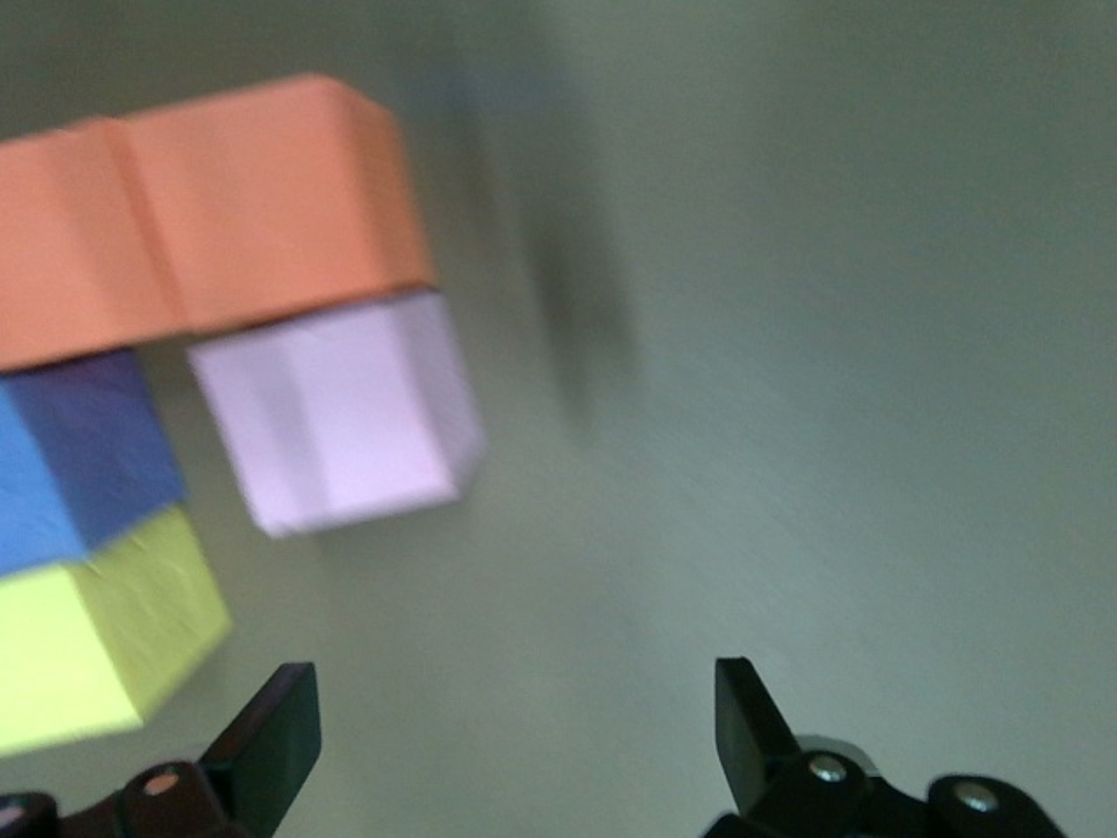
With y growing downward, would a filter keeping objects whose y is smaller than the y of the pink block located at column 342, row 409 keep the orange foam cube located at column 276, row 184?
Yes.
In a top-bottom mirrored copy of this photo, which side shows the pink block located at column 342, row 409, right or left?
Left.
